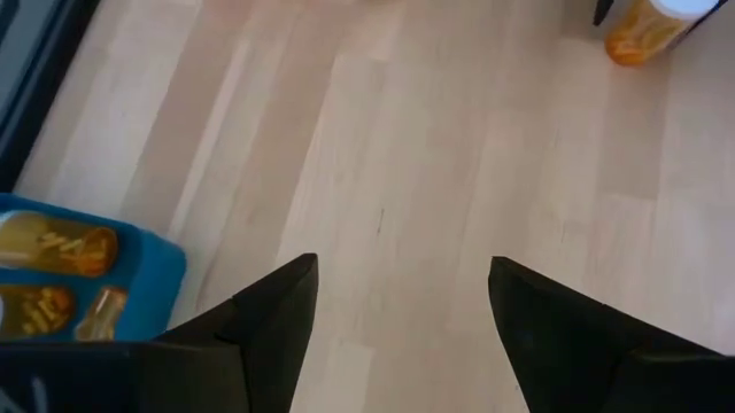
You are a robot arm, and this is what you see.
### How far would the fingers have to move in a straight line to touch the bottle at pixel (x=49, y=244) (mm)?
275 mm

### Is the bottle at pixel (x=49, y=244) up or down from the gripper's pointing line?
down

